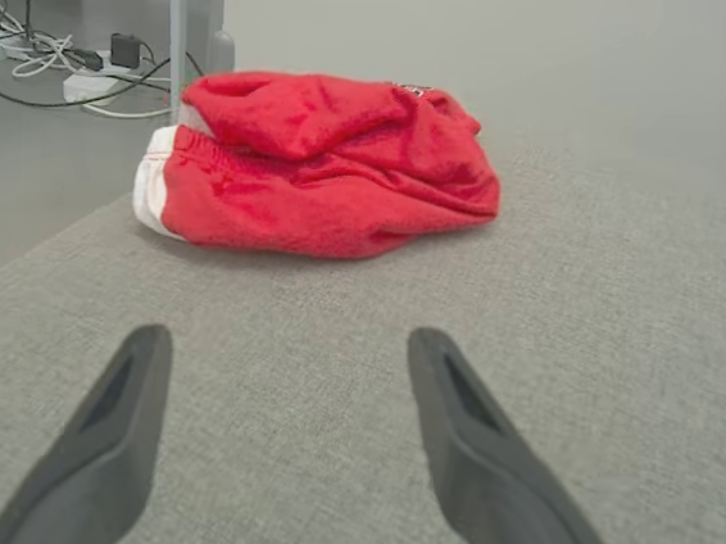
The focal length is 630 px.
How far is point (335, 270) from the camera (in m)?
0.275
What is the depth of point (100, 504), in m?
0.075
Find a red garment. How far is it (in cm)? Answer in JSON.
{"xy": [325, 166], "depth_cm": 29.6}
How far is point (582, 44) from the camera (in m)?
0.700
